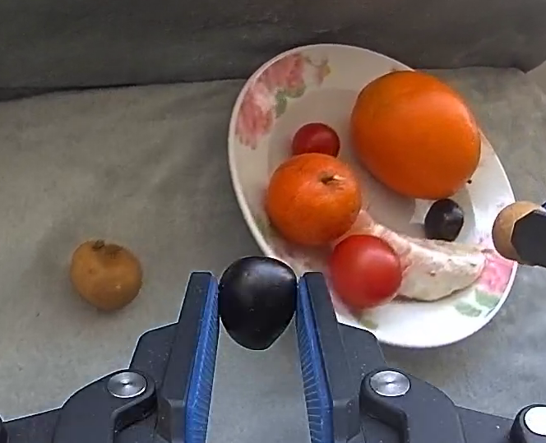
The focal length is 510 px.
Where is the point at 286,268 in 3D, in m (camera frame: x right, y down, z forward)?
(0.003, 0.012, 0.125)

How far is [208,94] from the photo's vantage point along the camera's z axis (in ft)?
0.90

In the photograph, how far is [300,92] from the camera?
0.27 metres

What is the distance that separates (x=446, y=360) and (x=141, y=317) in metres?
0.16

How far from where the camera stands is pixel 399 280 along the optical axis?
214 mm

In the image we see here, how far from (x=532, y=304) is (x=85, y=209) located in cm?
27.0

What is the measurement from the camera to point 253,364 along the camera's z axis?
0.22 m

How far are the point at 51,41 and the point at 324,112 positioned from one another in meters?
0.15

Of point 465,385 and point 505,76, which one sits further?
point 505,76

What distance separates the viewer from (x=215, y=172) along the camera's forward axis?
254mm

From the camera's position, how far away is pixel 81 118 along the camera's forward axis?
0.775 ft

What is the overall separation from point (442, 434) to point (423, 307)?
17.9cm

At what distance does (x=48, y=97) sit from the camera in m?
0.23

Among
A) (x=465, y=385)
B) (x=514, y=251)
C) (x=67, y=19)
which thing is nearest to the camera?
(x=514, y=251)

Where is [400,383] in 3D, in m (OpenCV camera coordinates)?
(0.022, 0.028, 0.083)

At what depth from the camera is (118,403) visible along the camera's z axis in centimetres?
7.7

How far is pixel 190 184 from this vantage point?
0.804ft

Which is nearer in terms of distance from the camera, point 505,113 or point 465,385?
point 465,385

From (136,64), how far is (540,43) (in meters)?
0.34

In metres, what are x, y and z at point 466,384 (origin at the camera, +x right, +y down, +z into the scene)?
(0.104, 0.090, 0.250)

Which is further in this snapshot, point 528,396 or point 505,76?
point 505,76

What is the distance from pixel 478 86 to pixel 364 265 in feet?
0.81

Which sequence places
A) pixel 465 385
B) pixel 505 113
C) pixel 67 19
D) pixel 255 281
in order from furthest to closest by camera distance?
pixel 505 113, pixel 465 385, pixel 67 19, pixel 255 281
